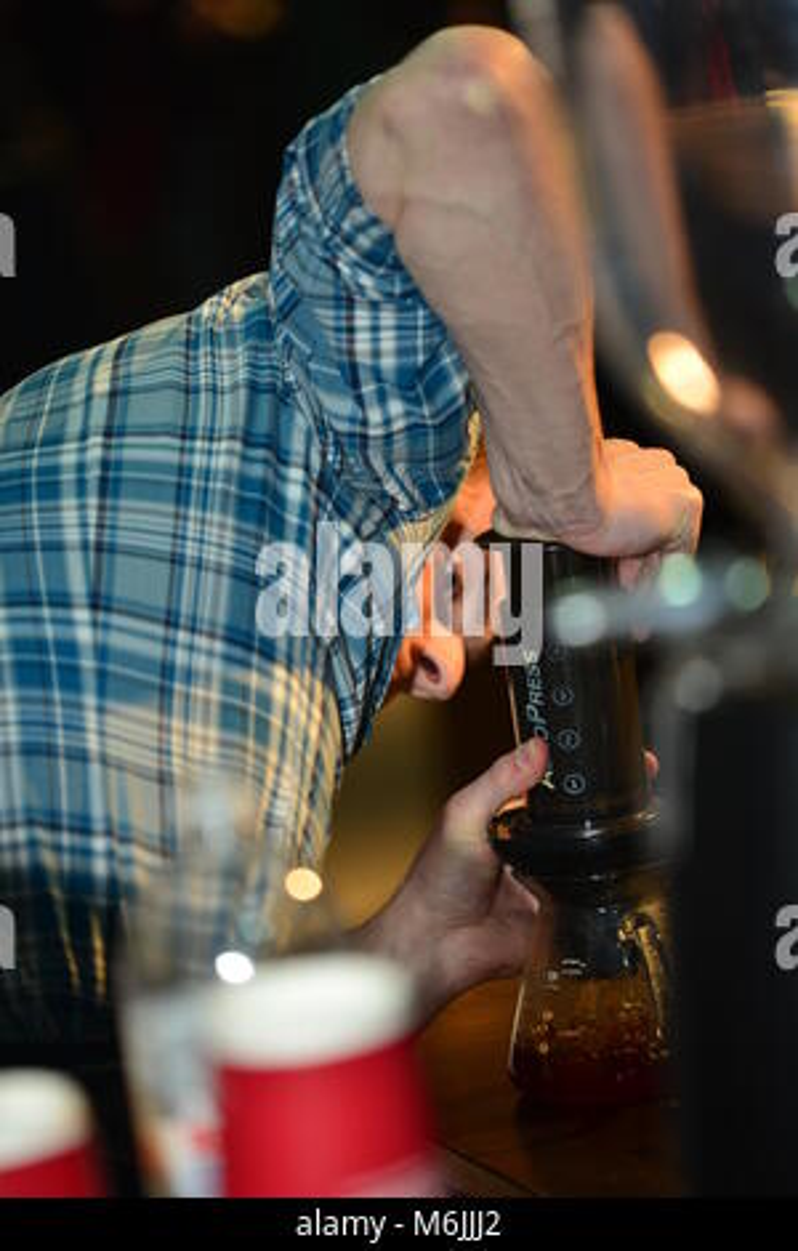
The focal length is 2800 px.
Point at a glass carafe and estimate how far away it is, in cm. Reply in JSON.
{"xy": [594, 994], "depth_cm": 151.8}
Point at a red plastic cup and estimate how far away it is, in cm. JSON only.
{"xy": [320, 1081], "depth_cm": 100.7}
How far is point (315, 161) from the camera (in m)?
1.611
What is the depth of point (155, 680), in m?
1.681
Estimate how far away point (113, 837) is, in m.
1.685
